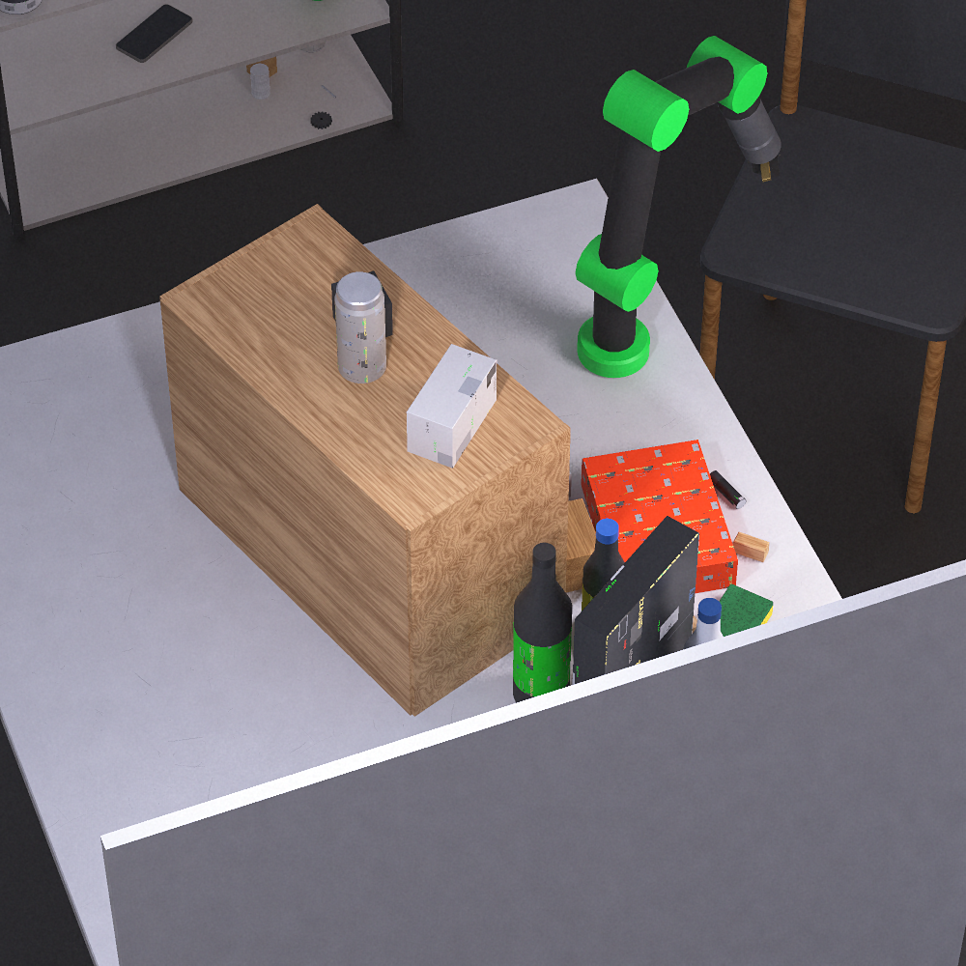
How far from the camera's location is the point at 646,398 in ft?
16.62

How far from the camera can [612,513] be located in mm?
4853

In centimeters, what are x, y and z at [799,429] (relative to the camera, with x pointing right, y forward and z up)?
(54.7, 610.8, 9.3)

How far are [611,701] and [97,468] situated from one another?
1.20 meters

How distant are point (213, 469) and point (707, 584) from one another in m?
0.69

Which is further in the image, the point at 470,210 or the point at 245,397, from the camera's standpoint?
the point at 470,210

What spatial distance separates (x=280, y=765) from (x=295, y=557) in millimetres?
287

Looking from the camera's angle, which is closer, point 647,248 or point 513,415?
point 513,415

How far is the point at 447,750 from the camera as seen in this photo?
3.99 metres

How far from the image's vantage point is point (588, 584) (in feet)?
15.35

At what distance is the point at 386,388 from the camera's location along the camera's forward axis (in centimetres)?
455.7

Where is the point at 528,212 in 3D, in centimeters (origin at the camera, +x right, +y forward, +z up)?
(6.9, 530.6, 40.7)

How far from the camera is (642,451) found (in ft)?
16.16

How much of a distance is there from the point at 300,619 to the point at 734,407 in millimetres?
1531

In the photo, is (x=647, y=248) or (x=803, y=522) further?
(x=647, y=248)

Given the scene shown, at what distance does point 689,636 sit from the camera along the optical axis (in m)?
4.66

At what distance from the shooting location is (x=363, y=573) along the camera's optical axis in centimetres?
458.3
